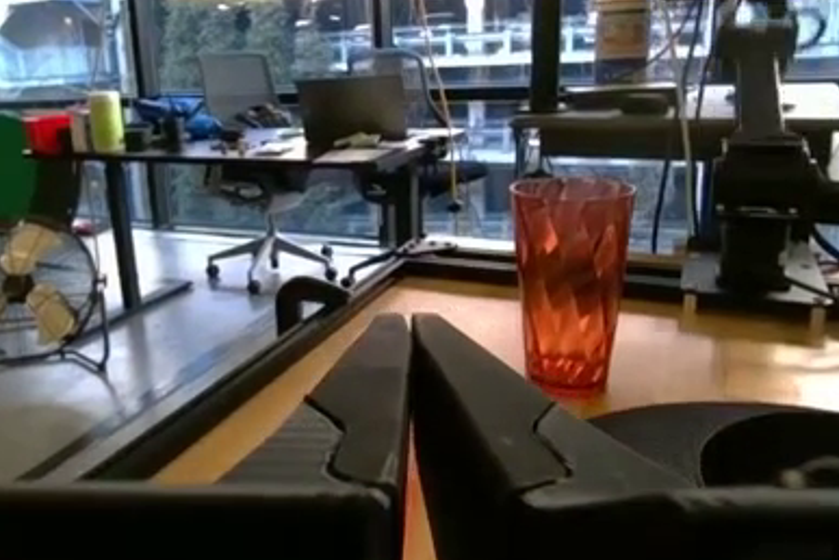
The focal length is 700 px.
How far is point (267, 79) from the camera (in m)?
3.606
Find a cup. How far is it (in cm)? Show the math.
Position in the image: (573, 211)
Edge pixels: (573, 179), (573, 393)
Size in pixels = 393 - 179 = 214 px
Real size ≈ 17.0 cm
Distance = focal length * real size / size in pixels = 700 * 17.0 / 214 = 55.6 cm
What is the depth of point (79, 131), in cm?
276.5
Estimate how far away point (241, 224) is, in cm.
423.4
